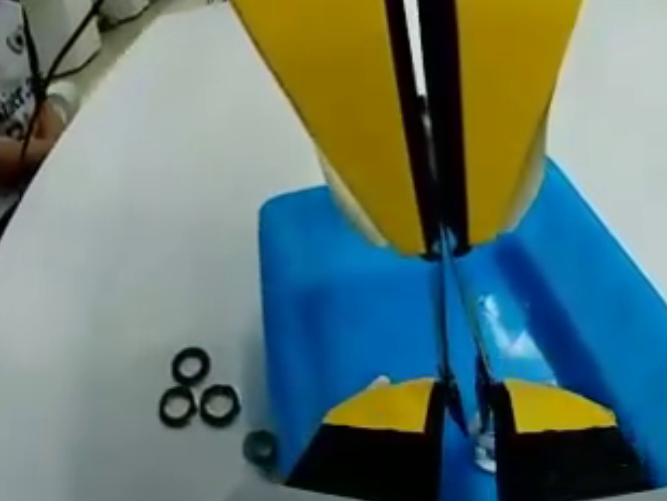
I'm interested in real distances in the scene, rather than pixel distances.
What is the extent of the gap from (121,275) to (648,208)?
0.296 meters

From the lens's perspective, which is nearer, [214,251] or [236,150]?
[214,251]

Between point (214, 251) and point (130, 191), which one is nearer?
point (214, 251)

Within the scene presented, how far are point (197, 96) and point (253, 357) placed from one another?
0.274 m

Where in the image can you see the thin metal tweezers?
[445,320]

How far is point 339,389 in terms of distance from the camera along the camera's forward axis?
17.4 cm

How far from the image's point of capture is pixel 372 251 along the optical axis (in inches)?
7.81

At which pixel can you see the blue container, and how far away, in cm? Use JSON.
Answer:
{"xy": [644, 381], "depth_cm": 12.1}

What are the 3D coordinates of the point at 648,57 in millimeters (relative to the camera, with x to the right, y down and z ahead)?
(303, -188, 340)

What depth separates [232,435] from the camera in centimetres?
16.9

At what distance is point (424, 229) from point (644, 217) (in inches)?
8.31

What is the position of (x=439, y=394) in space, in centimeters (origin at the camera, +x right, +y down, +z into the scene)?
(2.2, 3.4, 10.0)

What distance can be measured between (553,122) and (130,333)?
0.293 m

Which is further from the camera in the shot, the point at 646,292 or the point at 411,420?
the point at 646,292

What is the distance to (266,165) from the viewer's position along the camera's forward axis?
11.41 inches

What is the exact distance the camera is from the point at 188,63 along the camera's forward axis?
1.465 feet

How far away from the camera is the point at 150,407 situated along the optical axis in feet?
0.595

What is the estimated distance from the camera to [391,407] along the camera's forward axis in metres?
0.095

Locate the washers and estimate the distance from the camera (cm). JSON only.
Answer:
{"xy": [221, 407], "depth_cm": 17.8}

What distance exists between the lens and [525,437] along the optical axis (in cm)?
7.6
